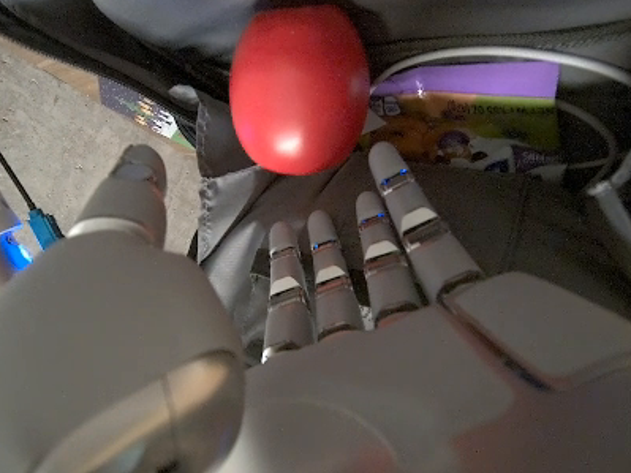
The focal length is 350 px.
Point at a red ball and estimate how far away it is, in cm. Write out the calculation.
Pixel: (301, 70)
Opposite edges: (230, 97), (368, 85)
Span in pixels = sqrt((368 - 230)^2 + (97 - 85)^2) = 139 px
Physical span: about 6.9 cm
Depth = focal length * physical span / span in pixels = 350 * 6.9 / 139 = 17.4 cm
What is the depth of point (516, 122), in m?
0.19
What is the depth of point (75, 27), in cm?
21.6
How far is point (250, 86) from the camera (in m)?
0.17
